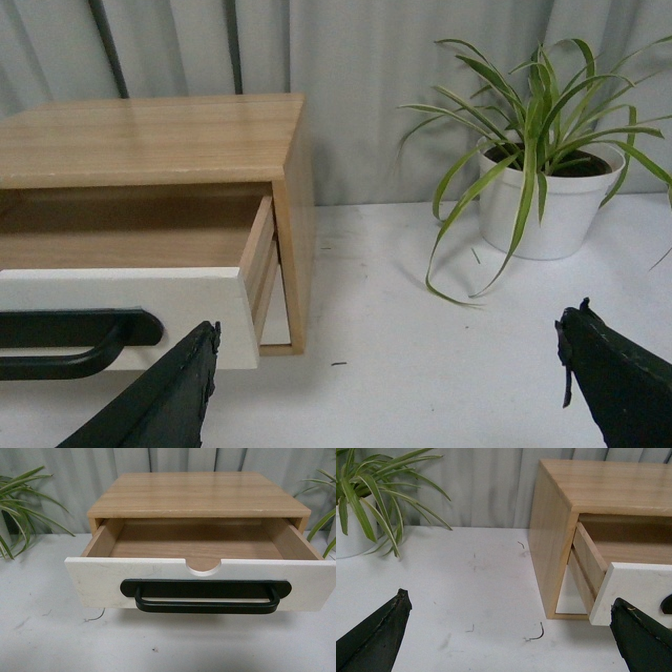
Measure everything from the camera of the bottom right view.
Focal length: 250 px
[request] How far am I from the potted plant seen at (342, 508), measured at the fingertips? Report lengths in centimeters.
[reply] 41
